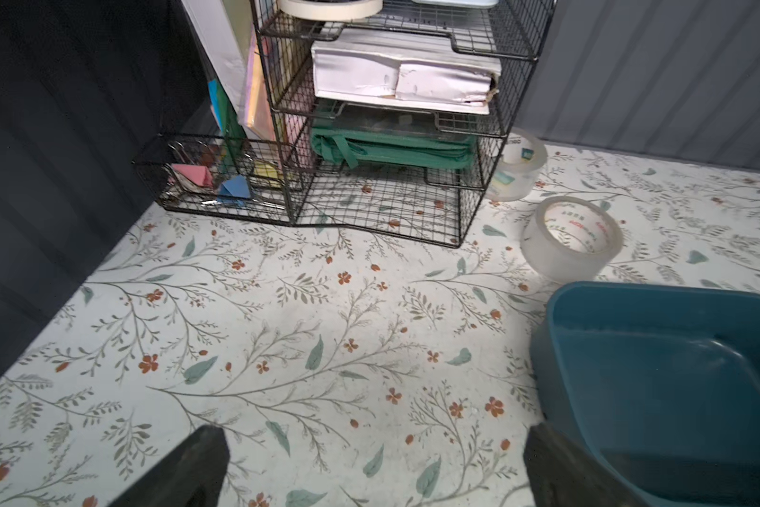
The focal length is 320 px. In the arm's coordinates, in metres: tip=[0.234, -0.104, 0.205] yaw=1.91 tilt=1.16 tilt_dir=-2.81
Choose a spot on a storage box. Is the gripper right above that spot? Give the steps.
Storage box: pixel (685, 384)
Spot straight below the gripper: (368, 501)
Error right in the image ≈ 0.305 m
Error up in the image ≈ 0.083 m
Image right, in the arm's axes = (cos(yaw), sin(yaw)) = (cos(1.91), sin(1.91)) = (-0.333, 0.943)
Image up, in the arm's axes = (-sin(yaw), cos(yaw)) = (-0.943, -0.333)
Move = error right × image right + error up × image up = 0.305 × (-0.333, 0.943) + 0.083 × (-0.943, -0.333) = (-0.180, 0.260) m
Goal = tip + move = (0.234, -0.104) + (-0.180, 0.260) = (0.054, 0.156) m
Length of the move = √((-0.180)² + 0.260²) = 0.316 m
Lined up (within 0.02 m)? 0.316 ≥ 0.02, so no
